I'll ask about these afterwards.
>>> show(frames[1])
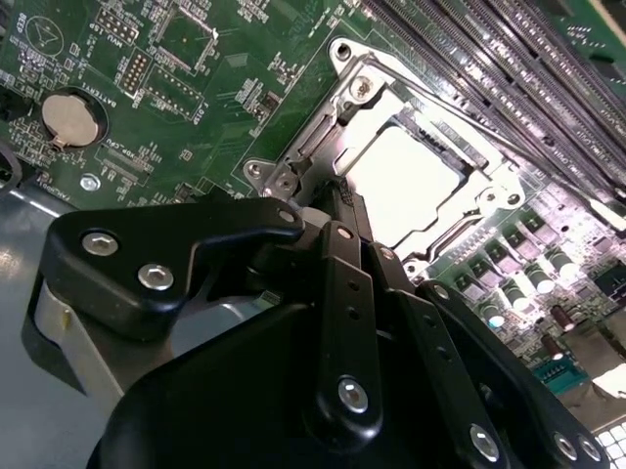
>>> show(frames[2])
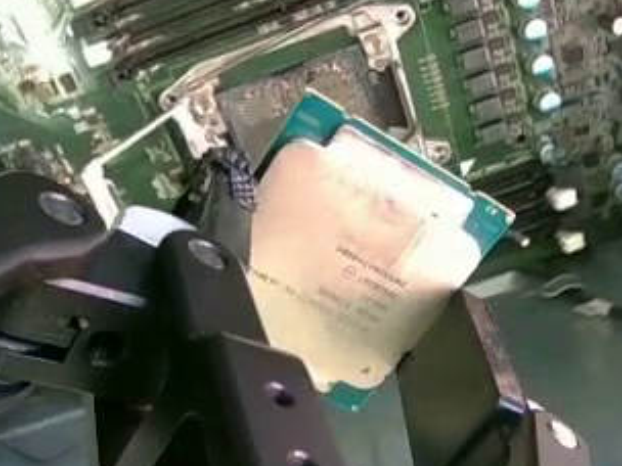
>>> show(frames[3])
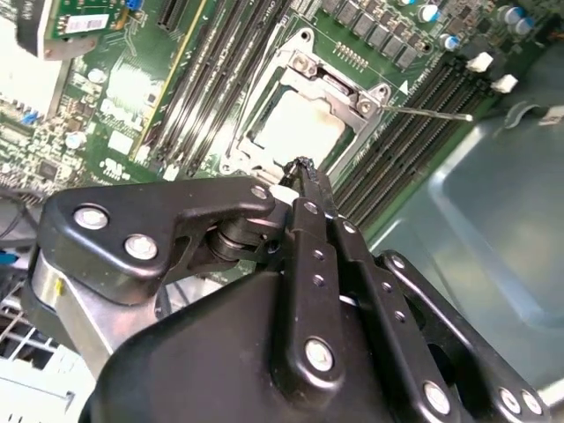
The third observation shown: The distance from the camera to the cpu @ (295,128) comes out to 213 mm.
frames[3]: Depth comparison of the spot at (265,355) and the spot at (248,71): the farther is the spot at (248,71).
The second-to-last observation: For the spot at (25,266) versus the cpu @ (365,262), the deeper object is the cpu @ (365,262).
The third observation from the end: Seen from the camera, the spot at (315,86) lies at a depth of 141 mm.
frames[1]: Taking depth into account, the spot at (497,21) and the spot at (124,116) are 137 mm apart.
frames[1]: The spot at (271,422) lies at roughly 63 mm from the camera.
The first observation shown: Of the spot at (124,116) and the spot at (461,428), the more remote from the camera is the spot at (124,116).
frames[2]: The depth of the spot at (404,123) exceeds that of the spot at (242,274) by 216 mm.
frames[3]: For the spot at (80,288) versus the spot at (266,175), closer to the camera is the spot at (80,288).
